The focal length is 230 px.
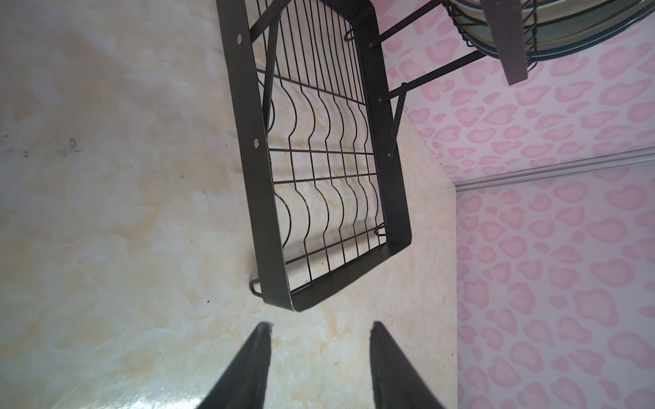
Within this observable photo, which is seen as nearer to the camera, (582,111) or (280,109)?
(280,109)

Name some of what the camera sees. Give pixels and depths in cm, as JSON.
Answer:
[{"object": "dish rack", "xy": [260, 178], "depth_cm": 21.8}]

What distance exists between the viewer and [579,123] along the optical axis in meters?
0.60

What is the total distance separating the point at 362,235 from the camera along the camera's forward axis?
40.5cm

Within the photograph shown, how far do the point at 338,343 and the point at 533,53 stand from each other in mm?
412

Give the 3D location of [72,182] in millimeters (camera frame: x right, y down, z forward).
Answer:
(-182, -15, 168)

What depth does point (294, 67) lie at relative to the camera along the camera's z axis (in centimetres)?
33.2

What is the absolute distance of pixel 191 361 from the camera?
21.0cm

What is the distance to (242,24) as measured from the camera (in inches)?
8.33

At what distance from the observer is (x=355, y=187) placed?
410mm

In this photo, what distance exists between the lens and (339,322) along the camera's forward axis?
1.154ft

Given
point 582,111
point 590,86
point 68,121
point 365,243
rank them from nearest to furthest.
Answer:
point 68,121 → point 365,243 → point 590,86 → point 582,111

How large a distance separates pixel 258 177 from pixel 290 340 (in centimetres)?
19.7

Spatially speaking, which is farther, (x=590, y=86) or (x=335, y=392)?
(x=590, y=86)

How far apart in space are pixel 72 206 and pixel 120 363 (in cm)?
11.8

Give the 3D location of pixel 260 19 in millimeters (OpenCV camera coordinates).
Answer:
(-52, -149, 197)

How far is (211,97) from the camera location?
24.7 cm

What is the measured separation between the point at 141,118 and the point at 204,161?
0.06 metres
